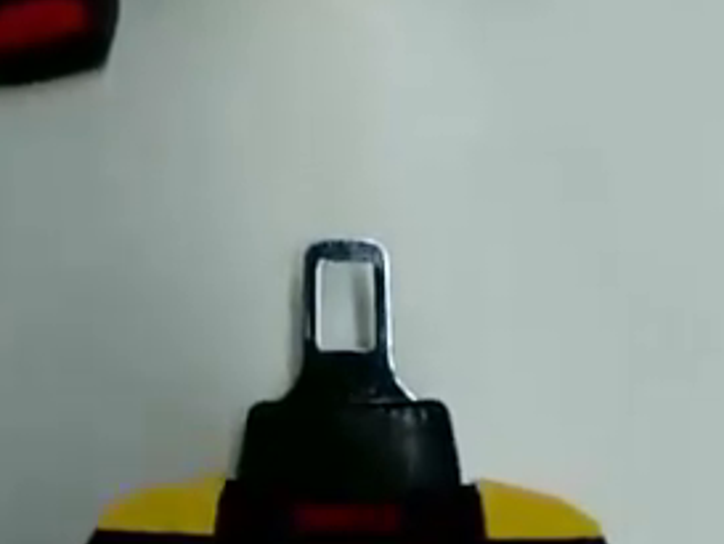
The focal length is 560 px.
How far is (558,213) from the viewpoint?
17.5 centimetres

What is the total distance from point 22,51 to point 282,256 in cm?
11.6

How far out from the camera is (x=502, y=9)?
0.205 m

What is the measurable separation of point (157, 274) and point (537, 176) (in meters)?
0.124

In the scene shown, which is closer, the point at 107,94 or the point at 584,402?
the point at 584,402

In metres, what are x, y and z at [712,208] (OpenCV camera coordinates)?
(0.133, -0.022, 0.182)

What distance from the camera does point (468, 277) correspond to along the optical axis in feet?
0.540

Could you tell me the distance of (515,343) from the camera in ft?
0.522

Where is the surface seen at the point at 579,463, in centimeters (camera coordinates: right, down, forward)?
(6.4, 5.6, 14.9)

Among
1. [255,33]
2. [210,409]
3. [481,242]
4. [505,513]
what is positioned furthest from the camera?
[255,33]

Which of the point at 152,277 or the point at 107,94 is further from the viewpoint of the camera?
the point at 107,94

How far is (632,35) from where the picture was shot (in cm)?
20.8

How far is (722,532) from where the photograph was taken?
0.143 metres

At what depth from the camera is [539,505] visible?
0.328ft

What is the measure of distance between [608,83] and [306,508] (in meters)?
0.184

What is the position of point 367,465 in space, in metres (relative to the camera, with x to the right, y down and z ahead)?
(0.002, 0.043, 0.121)

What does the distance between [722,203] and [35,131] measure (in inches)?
10.05

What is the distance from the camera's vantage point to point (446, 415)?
134 millimetres

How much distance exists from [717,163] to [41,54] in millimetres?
256

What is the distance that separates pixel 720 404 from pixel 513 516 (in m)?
0.109

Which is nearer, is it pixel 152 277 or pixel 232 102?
pixel 152 277

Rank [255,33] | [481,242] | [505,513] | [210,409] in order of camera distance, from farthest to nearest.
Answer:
[255,33]
[481,242]
[210,409]
[505,513]

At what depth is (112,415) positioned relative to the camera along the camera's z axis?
0.467 feet
